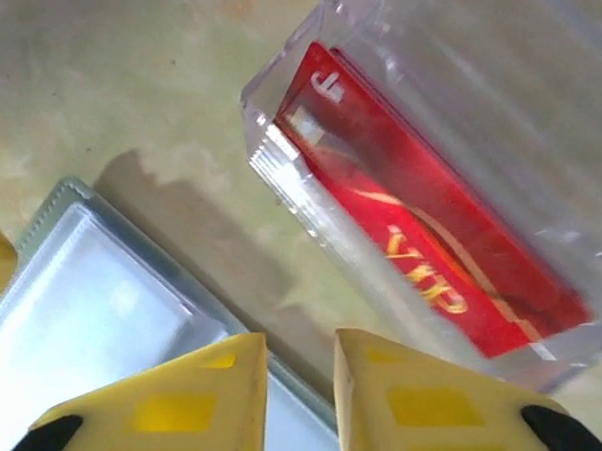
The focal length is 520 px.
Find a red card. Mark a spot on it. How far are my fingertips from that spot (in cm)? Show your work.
Where the fingertips would meet: at (300, 356), depth ≈ 9.3 cm
Red card: at (483, 279), depth ≈ 12.9 cm
Ahead = object depth − fingertip depth = 12.9 − 9.3 = 3.6 cm
Right of the fingertips ≈ 4.6 cm
Down from the fingertips ≈ -0.5 cm
Straight-line distance = √(ahead² + right² + down²) = √(3.6² + 4.6² + (-0.5)²) = 5.9 cm
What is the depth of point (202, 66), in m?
0.19
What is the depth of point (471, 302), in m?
0.14
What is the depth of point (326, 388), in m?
0.17
